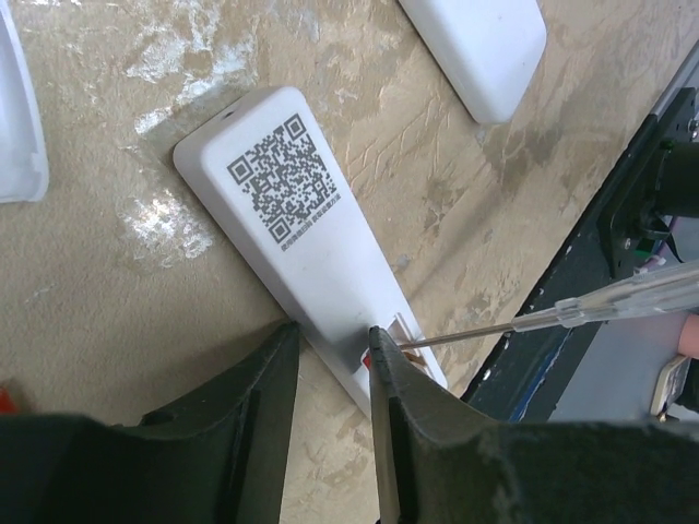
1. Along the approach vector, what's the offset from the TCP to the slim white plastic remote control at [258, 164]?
10 millimetres.
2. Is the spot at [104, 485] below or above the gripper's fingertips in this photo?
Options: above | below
below
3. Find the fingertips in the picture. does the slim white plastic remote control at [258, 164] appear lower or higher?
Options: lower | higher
higher
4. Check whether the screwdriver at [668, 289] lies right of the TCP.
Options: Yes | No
Yes
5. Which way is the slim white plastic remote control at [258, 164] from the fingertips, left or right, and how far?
Left 17 millimetres.
